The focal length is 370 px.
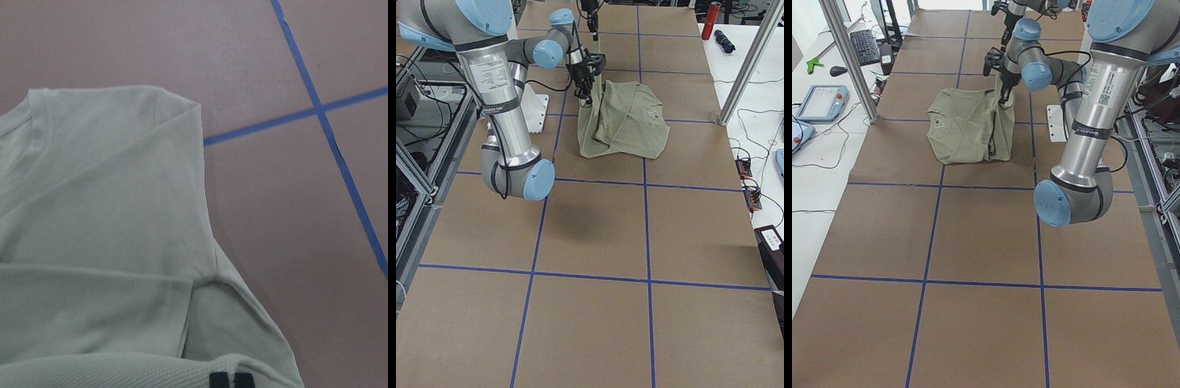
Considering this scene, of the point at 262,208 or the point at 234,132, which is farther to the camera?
the point at 234,132

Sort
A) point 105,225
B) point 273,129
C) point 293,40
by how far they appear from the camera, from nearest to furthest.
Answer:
point 105,225 < point 273,129 < point 293,40

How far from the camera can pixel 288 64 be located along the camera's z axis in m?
0.474

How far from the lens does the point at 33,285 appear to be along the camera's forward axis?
0.409m

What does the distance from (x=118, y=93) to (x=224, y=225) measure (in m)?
0.218

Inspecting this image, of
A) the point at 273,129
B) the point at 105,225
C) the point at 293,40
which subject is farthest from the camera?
the point at 293,40

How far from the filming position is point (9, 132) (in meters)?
0.472

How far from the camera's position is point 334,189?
0.426m

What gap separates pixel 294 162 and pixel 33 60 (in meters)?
0.366

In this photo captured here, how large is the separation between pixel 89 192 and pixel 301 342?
283 millimetres

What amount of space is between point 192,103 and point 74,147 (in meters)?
0.155

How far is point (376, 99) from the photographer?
453 millimetres

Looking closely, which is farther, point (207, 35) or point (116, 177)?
point (207, 35)

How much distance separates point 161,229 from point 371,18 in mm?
386

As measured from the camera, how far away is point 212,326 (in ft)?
1.282

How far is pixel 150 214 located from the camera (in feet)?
1.393

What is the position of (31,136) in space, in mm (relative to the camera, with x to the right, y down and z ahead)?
(-202, -72, 468)

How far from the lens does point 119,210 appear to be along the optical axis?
0.426 metres

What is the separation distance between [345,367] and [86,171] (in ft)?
1.159

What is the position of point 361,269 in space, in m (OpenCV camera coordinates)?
(0.180, 0.081, 0.399)

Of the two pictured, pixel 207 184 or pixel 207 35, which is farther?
pixel 207 35

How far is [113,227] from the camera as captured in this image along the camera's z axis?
1.383ft

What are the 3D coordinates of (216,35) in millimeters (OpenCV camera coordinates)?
(29, -209, 493)
